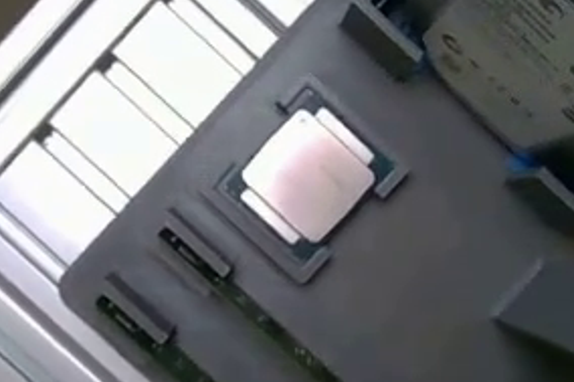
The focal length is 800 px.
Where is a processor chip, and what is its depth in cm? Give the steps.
Position in the image: (308, 174)
Edge pixels: (268, 223), (350, 131)
Size in pixels = √((350 - 268)² + (223 - 131)²) = 123 px
True size ≈ 4.9 cm
Depth = focal length × true size / size in pixels = 800 × 4.9 / 123 = 31.9 cm
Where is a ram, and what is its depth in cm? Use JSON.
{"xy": [294, 346], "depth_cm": 32.8}
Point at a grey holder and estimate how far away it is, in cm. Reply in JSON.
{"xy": [471, 273], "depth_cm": 32.8}
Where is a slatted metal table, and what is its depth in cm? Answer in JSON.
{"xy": [108, 150], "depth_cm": 33.5}
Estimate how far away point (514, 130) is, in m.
0.302
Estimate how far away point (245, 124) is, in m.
0.327
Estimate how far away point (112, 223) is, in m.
0.332
